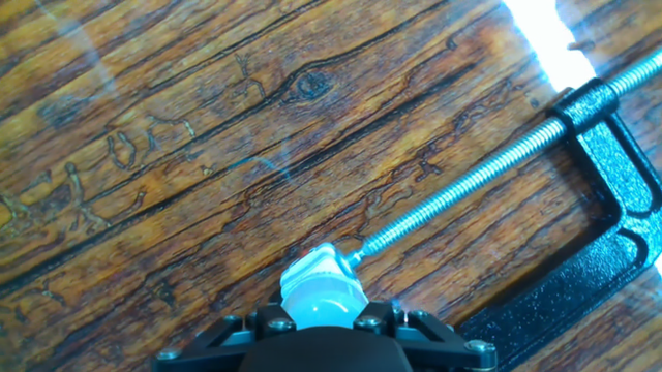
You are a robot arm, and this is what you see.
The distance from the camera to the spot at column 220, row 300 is 13.1 in.
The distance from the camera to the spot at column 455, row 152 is 13.2 in.
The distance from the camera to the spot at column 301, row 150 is 13.1 in.
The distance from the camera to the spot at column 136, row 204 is 13.0 in.
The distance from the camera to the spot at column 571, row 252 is 12.9 in.
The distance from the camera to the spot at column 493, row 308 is 12.9 in.
